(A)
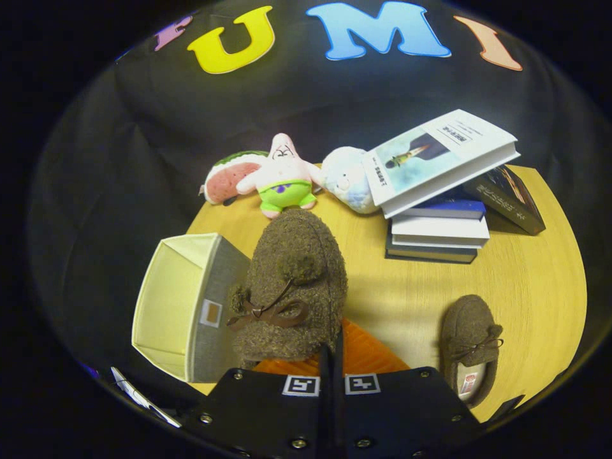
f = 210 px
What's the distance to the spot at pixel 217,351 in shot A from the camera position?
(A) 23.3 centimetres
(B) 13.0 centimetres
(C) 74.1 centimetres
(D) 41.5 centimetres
(A)
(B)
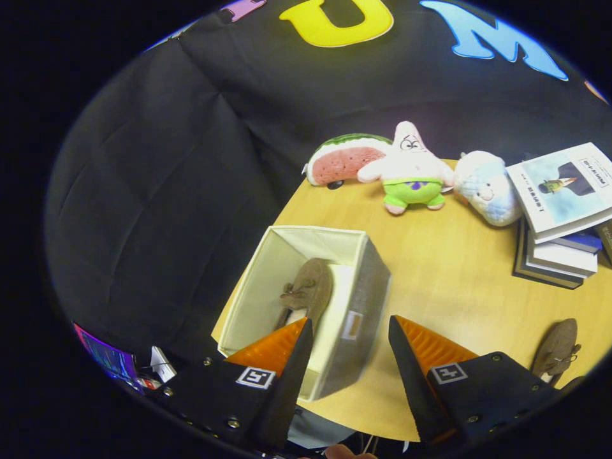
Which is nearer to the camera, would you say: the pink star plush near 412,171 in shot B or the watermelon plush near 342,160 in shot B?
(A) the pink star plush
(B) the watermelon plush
(A)
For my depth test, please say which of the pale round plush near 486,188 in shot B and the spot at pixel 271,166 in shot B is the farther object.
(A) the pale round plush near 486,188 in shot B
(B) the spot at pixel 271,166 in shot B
(B)
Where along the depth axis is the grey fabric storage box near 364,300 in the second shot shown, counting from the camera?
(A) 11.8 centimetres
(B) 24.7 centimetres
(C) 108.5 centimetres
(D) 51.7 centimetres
(B)
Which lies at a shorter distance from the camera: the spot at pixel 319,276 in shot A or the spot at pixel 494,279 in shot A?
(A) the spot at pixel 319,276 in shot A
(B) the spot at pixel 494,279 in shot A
(A)
